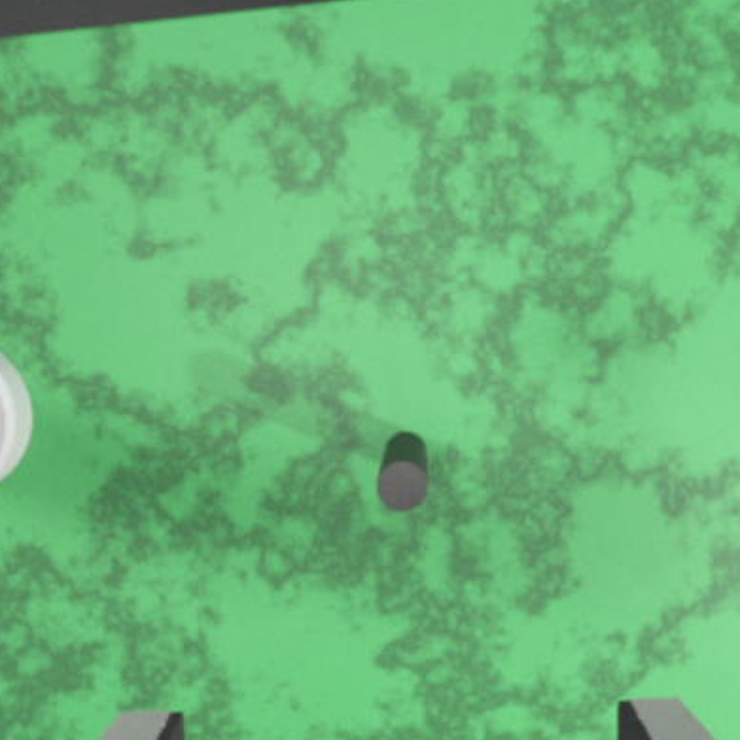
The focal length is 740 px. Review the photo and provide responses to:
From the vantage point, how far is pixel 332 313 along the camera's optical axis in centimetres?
40.0

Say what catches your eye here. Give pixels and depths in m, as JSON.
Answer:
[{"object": "cylinder", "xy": [404, 472], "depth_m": 0.325}]

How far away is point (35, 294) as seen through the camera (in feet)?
1.347

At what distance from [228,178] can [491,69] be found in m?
0.150

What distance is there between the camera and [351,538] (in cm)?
41.0

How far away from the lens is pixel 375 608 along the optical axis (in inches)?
16.25

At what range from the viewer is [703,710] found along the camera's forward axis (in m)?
0.405

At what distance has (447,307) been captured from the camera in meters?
0.396

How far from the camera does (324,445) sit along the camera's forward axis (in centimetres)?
40.7

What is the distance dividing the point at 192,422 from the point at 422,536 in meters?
0.142

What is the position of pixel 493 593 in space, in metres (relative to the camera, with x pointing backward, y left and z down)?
(-0.407, -0.069, 0.125)

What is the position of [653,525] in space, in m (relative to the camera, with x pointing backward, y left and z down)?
(-0.398, -0.157, 0.086)

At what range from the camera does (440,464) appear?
1.323 feet

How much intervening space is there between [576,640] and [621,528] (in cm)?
6.9
